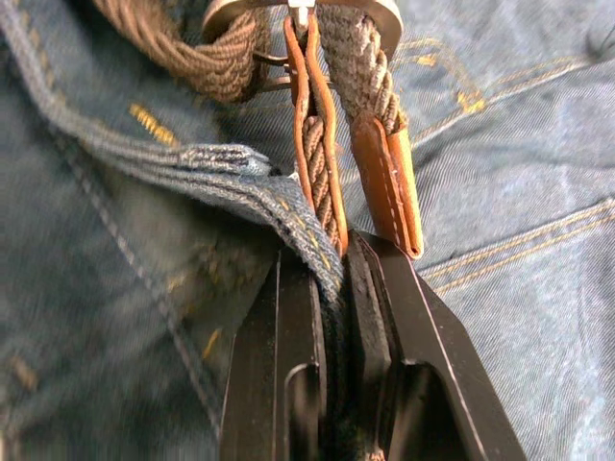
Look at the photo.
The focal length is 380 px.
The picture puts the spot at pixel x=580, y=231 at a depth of 0.191 meters.
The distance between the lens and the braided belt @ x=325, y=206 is 0.083 meters.
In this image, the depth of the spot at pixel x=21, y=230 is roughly 0.106 meters.
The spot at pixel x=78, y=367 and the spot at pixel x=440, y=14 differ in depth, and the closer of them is the spot at pixel x=78, y=367.
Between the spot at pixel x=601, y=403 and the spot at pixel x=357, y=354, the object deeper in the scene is the spot at pixel x=601, y=403.
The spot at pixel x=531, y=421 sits 0.157 meters from the camera.
